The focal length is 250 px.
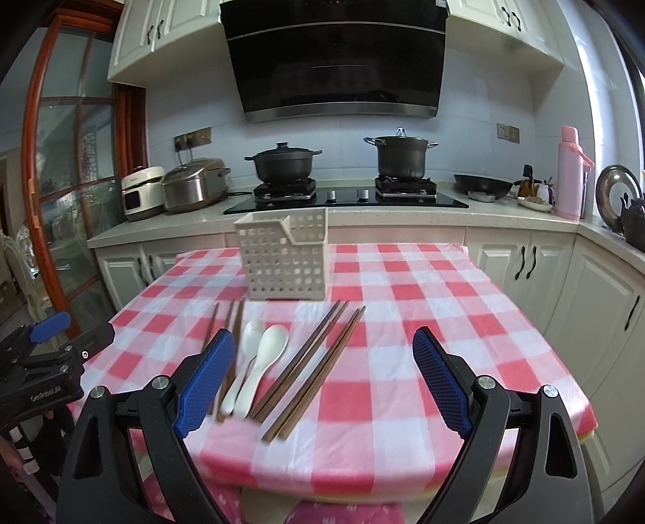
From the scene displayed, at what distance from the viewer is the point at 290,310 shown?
0.410 meters

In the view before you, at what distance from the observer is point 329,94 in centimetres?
90.5

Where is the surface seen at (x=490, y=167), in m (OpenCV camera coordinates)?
(0.921, -0.551, 1.073)

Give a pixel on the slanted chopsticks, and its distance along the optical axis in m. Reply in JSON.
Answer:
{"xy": [322, 371], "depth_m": 0.283}

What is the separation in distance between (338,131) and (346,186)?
0.285 metres

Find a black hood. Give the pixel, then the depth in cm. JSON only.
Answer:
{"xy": [334, 65], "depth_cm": 78.4}

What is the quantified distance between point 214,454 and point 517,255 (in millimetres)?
966

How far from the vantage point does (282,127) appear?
1094 millimetres

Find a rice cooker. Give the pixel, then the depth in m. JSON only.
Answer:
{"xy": [193, 183], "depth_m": 0.872}

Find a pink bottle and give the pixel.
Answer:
(571, 177)

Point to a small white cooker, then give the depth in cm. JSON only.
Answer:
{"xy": [141, 194], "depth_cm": 88.7}

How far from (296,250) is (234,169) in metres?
1.030

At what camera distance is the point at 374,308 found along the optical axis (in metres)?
0.398

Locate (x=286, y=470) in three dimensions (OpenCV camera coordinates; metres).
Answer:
(-0.034, 0.185, 0.167)

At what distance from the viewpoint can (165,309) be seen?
421mm

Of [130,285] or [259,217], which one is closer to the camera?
[259,217]

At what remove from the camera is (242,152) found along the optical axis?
1154 mm

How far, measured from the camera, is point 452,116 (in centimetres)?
99.3

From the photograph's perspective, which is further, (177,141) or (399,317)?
(177,141)

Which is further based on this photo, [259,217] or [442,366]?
[259,217]

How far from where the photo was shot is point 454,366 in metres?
0.077

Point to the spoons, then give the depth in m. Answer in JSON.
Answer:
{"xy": [262, 354], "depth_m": 0.297}

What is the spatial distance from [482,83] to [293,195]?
4.047ft
